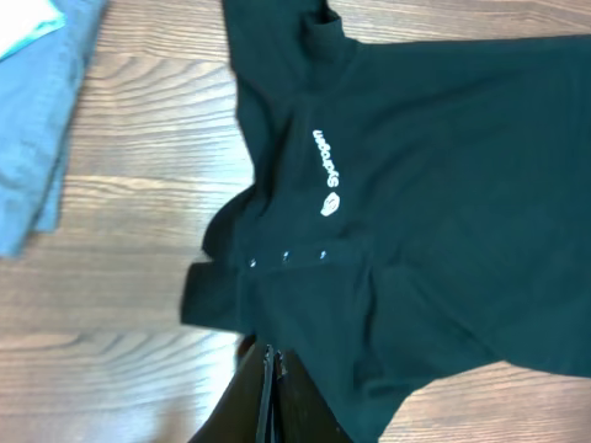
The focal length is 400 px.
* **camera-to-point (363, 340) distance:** 45.5 cm
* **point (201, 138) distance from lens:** 41.4 cm
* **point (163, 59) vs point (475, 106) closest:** Point (163, 59)
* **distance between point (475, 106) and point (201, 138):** 31.7 cm
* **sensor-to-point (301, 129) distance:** 40.2 cm
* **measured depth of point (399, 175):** 45.5 cm
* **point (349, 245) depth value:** 43.2 cm
